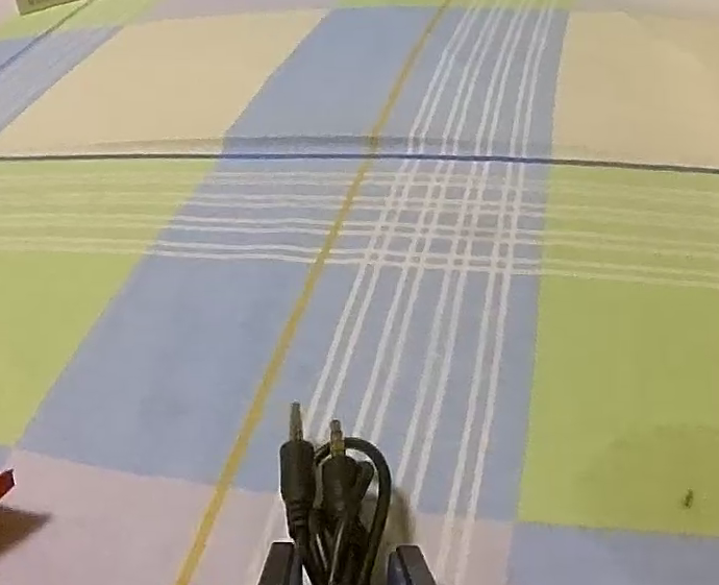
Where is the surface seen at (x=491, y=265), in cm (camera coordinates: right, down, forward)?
(4.4, -0.9, 26.2)

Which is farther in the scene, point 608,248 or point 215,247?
point 215,247

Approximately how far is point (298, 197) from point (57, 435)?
136 mm

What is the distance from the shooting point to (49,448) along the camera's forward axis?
8.50 inches

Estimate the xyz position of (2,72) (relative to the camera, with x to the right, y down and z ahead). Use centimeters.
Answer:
(-24.0, -15.5, 48.0)

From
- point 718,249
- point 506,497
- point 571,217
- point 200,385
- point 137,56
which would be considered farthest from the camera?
point 137,56

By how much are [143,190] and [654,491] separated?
241mm

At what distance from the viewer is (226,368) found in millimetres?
235

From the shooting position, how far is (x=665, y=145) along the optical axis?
1.020 ft

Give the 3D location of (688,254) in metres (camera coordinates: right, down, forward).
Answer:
(0.114, -0.015, 0.256)

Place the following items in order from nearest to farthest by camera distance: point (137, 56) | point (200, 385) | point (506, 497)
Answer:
point (506, 497), point (200, 385), point (137, 56)

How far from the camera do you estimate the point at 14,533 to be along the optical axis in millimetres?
192

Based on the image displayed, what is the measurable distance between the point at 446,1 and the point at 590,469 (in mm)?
356

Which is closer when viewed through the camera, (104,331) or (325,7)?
(104,331)

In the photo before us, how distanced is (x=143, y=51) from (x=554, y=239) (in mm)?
310

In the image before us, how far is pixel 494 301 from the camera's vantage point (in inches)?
9.72

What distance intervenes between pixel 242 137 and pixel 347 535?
0.244m

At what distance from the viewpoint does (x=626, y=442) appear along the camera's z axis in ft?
0.643

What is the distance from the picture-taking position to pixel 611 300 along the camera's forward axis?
241 millimetres

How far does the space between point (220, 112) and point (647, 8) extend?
10.42 inches

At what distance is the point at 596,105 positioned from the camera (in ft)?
1.120

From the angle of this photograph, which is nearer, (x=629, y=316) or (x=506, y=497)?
(x=506, y=497)

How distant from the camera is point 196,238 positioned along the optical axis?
0.968ft
